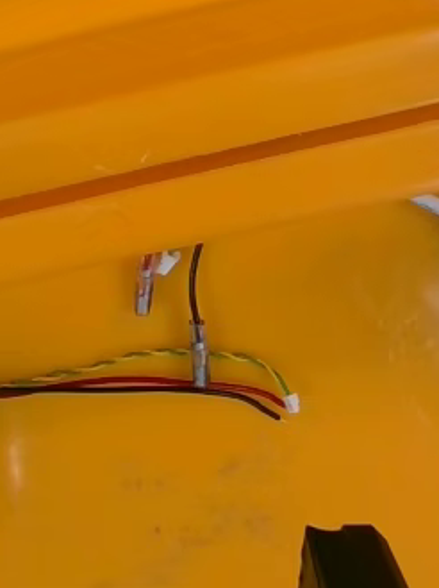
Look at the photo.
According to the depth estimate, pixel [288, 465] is 25.8 cm from the camera.
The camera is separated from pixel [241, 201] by 14.1 cm.
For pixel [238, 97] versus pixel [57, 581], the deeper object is pixel [57, 581].
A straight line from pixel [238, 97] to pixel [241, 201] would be 2.1 cm long.
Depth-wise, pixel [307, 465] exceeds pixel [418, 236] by 3.7 cm.
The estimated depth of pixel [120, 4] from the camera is 17.9 cm.
